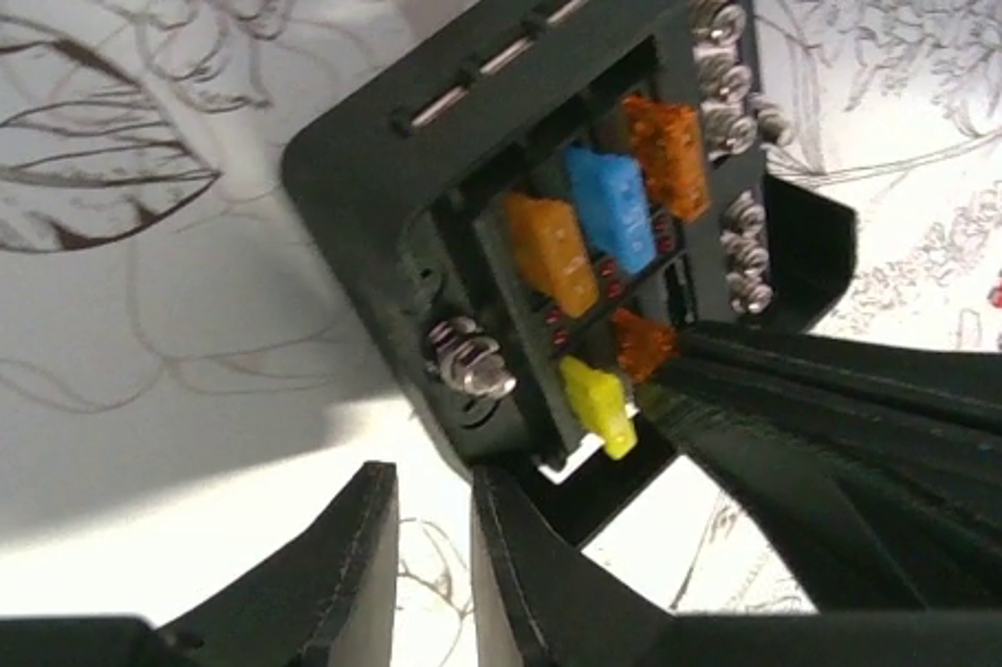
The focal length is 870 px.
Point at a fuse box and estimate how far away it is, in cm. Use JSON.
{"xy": [545, 192], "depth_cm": 12.3}
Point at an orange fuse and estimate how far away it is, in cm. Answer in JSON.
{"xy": [668, 144], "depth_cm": 12.6}
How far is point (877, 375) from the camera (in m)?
0.122
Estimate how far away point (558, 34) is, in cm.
11.7
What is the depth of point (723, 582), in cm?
29.8
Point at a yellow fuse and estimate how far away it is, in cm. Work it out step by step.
Pixel: (595, 390)
Opposite edges: (580, 362), (625, 452)
Span in the image = √((625 - 580)² + (452 - 362)²) = 101 px
Real span ≈ 1.8 cm
Distance = focal length × real span / span in the image = 870 × 1.8 / 101 = 15.5 cm
